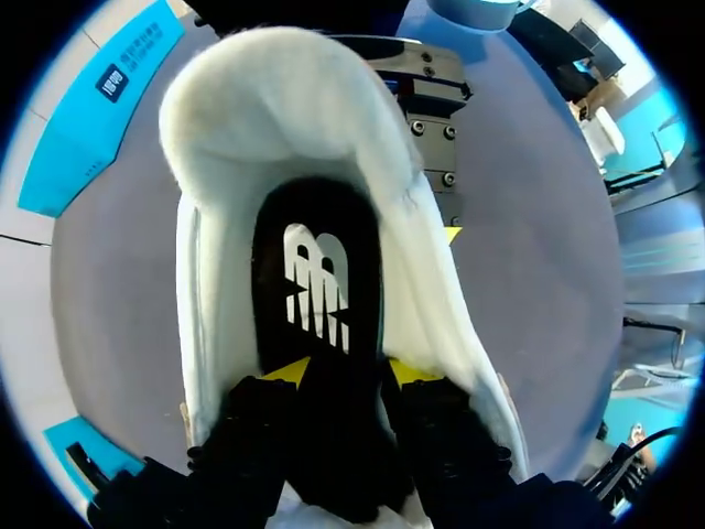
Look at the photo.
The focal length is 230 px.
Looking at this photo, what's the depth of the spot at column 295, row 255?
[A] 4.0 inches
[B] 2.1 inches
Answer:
[A] 4.0 inches
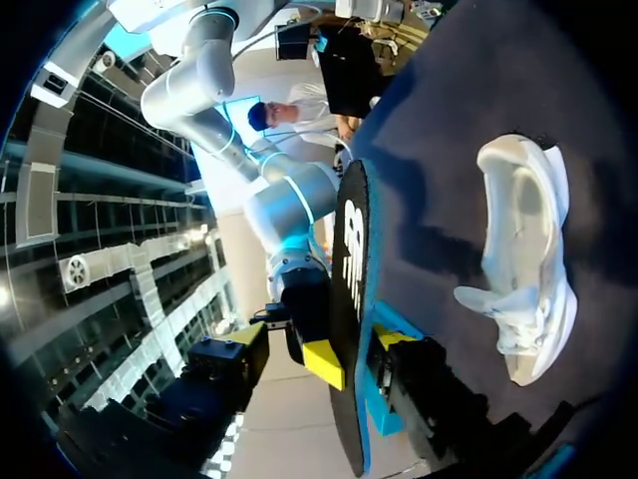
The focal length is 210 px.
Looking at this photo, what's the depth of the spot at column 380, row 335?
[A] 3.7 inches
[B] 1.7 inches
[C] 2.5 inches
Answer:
[A] 3.7 inches
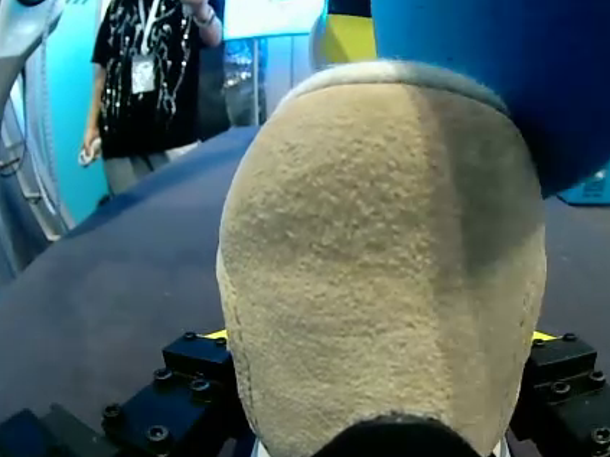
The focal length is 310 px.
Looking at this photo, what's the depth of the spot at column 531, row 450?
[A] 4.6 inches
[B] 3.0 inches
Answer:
[B] 3.0 inches
